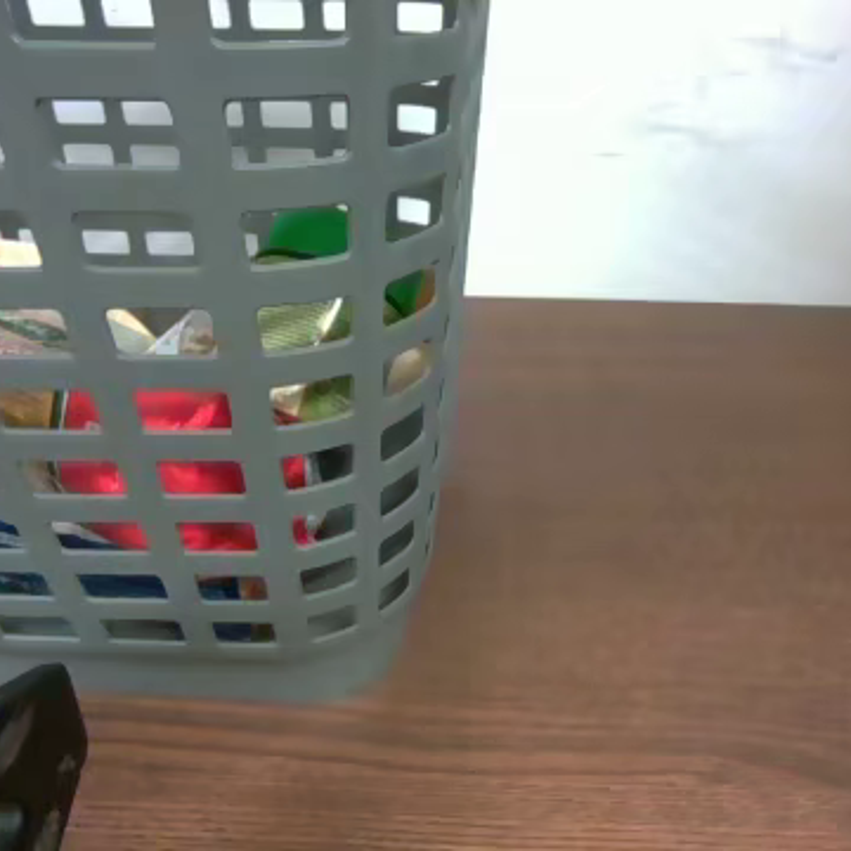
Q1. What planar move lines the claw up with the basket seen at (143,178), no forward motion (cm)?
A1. 7.2 cm to the left / 5.1 cm up.

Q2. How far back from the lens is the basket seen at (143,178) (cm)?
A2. ~15.8 cm.

